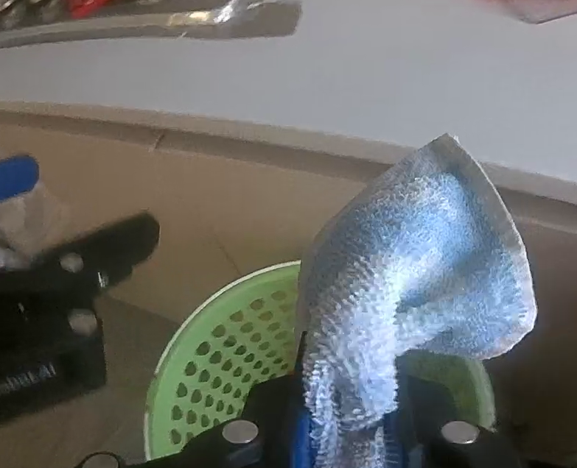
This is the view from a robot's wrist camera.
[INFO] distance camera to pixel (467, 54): 10 in
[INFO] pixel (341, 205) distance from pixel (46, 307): 9 in
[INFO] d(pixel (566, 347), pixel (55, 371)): 17 in
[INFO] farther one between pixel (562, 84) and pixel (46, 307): pixel (562, 84)
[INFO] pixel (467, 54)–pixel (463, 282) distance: 7 in
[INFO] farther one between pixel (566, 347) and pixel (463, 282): pixel (566, 347)
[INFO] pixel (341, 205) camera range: 12 in
